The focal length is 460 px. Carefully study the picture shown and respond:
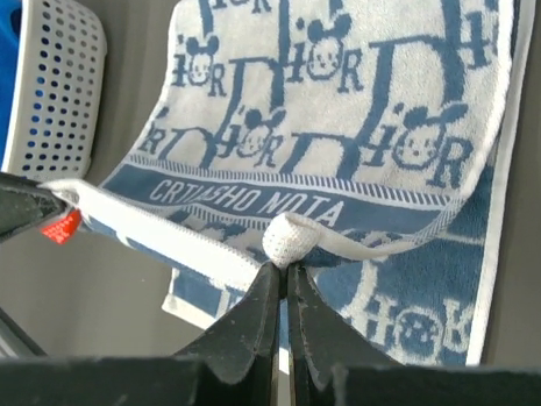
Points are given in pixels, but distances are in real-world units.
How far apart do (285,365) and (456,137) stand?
156 mm

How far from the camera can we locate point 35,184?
0.290 m

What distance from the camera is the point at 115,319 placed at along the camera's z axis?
438 mm

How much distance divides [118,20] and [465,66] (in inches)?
14.80

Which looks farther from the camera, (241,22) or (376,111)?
(241,22)

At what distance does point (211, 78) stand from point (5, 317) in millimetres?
528

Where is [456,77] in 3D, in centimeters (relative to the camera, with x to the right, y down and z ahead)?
(8.8, -6.0, 21.2)

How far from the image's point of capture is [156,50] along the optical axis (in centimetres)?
41.4

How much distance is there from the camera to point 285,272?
13.4 centimetres

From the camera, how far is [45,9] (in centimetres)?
42.1

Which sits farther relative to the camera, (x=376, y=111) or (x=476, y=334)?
(x=376, y=111)

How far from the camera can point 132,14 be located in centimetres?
45.0

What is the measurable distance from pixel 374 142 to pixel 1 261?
0.645 metres

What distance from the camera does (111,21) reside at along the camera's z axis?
47.9 cm

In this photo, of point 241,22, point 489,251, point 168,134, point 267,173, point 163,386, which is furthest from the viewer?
point 168,134

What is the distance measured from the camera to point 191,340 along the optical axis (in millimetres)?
355

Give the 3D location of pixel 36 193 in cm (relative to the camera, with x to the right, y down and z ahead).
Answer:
(-14.1, -0.6, 28.3)

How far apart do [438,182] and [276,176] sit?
99 mm

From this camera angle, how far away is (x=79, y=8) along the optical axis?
0.463 m

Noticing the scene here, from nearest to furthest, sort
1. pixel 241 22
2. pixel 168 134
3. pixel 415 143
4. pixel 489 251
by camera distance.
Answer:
1. pixel 489 251
2. pixel 415 143
3. pixel 241 22
4. pixel 168 134

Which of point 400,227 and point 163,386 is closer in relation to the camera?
point 163,386

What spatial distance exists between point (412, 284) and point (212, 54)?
22.0 cm

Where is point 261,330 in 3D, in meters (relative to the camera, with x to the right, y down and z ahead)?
(-0.002, 0.025, 0.089)
